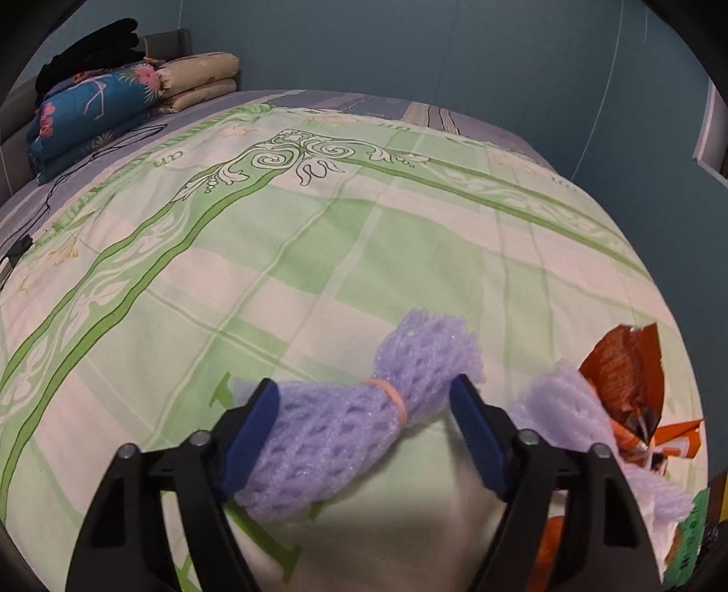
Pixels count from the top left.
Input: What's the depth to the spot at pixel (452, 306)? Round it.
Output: 18 cm
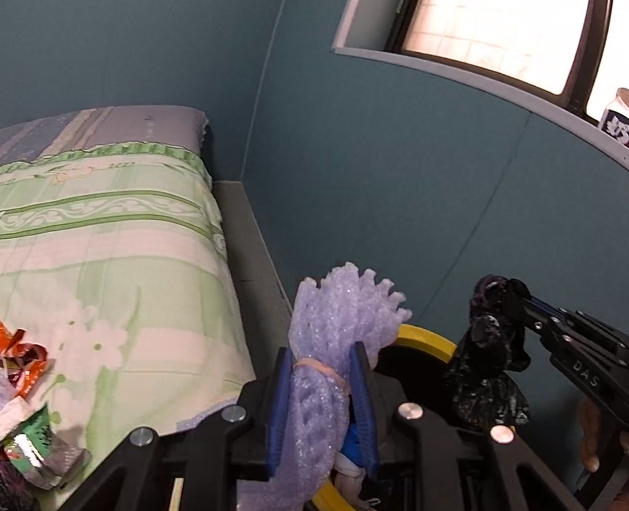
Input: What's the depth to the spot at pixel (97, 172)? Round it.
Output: 52 cm
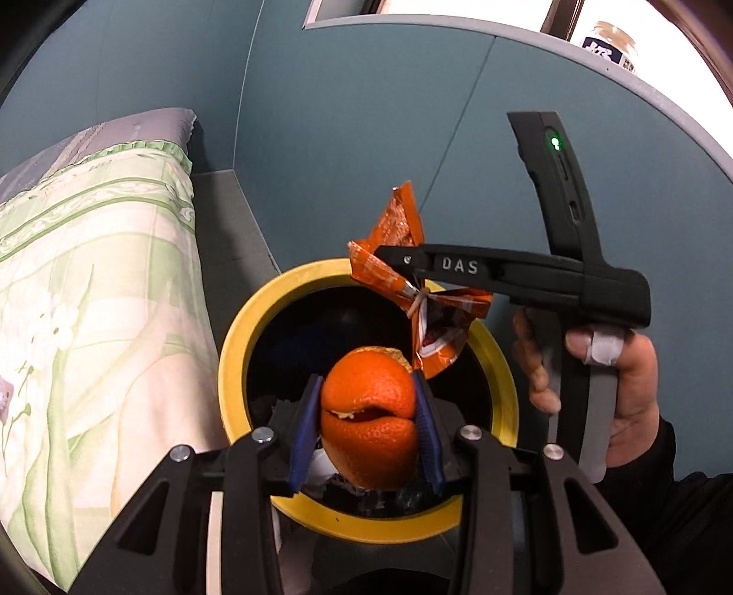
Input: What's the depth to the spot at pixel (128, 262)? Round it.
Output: 24 cm
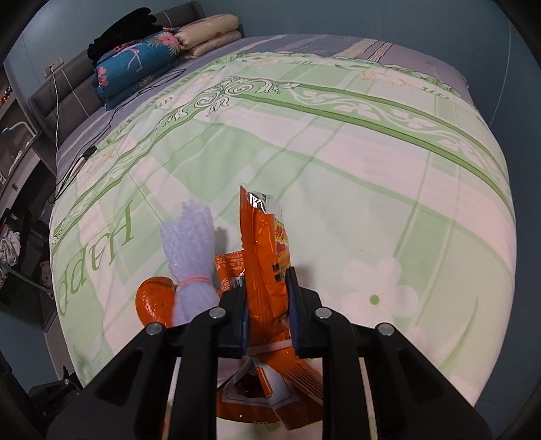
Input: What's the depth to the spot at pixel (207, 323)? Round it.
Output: 7 cm
